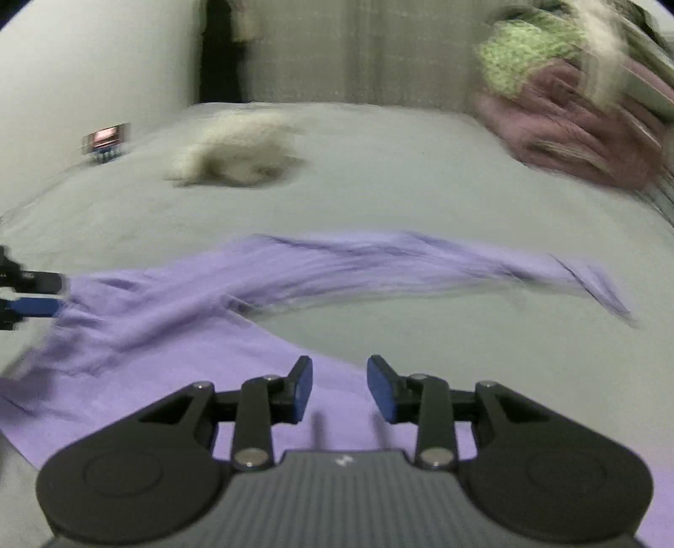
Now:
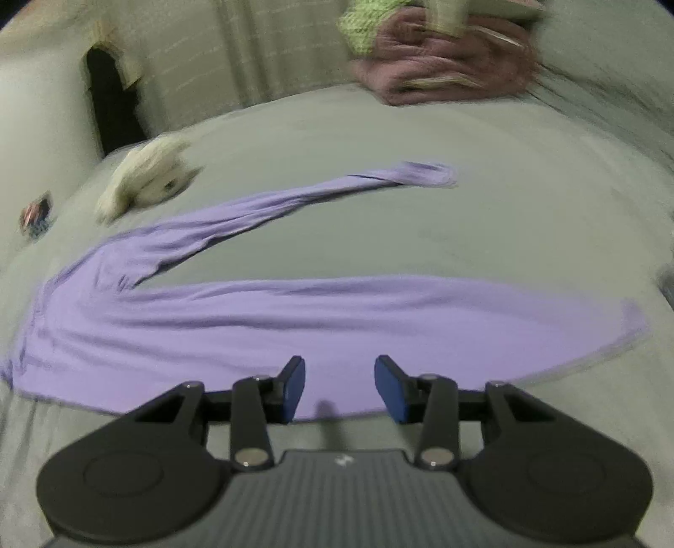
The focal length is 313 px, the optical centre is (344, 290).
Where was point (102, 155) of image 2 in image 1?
[195, 101]
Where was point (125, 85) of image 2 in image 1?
[236, 38]
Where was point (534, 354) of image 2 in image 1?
out of view
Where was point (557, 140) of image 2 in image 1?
out of view
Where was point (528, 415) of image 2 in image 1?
on the gripper
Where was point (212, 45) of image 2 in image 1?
[335, 28]
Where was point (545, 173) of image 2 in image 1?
[669, 316]
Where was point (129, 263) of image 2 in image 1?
[193, 259]
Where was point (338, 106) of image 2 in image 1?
[462, 140]
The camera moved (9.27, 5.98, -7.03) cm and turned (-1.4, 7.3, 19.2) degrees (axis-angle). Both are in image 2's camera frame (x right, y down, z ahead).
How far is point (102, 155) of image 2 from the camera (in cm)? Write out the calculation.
In image 1: (195, 101)
Lens distortion: too large to triangulate
Depth by eye: about 180.2 cm
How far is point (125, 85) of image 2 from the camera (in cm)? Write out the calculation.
In image 1: (236, 38)
Lens distortion: too large to triangulate
Depth by eye: about 158.2 cm
